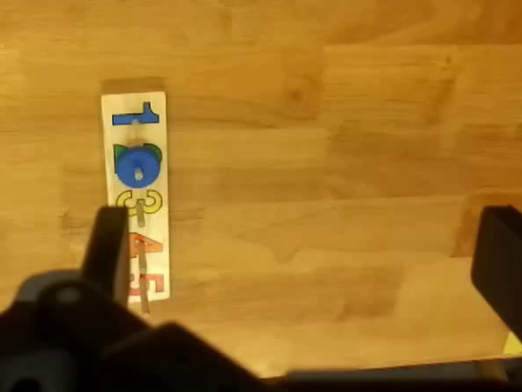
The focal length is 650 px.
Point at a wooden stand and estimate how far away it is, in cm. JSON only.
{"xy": [154, 226], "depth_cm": 60.5}
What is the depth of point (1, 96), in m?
0.53
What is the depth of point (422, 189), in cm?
62.9
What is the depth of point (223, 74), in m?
0.55
